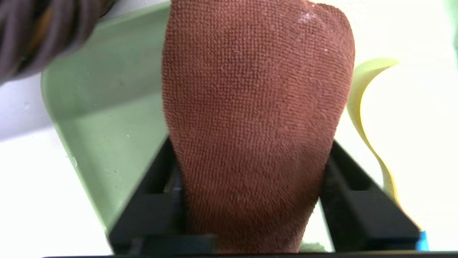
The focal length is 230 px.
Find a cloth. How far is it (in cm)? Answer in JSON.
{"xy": [257, 89], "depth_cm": 7.9}
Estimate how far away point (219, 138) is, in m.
0.083
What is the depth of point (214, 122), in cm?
8.2
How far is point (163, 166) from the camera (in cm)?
9.5
